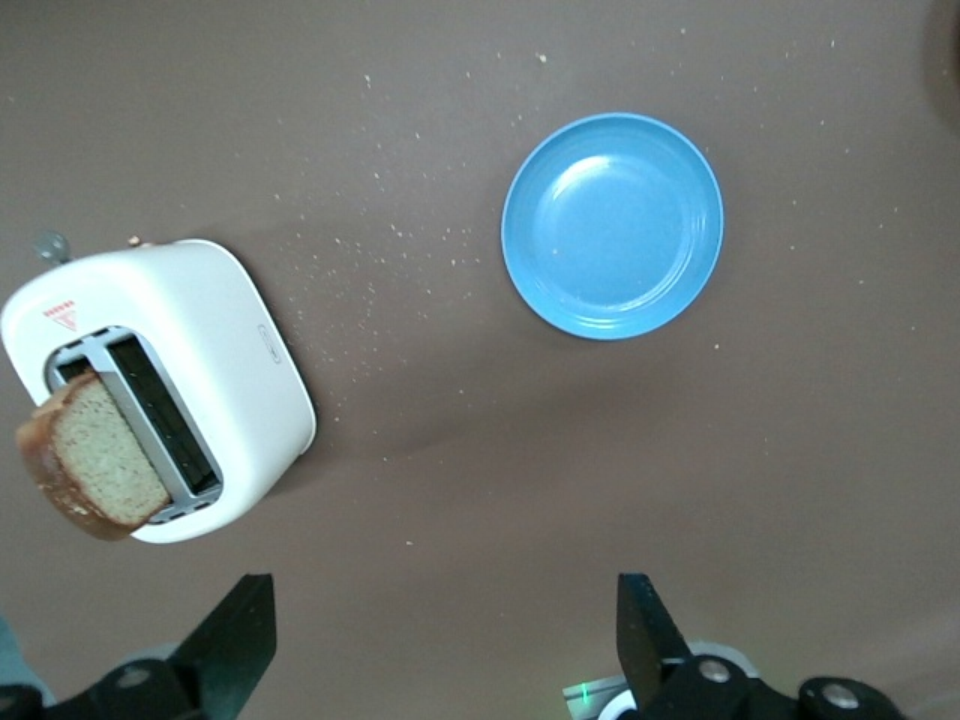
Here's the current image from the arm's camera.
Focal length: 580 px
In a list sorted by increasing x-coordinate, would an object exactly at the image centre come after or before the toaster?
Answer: After.
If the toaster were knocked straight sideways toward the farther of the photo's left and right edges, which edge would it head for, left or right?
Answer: Right.
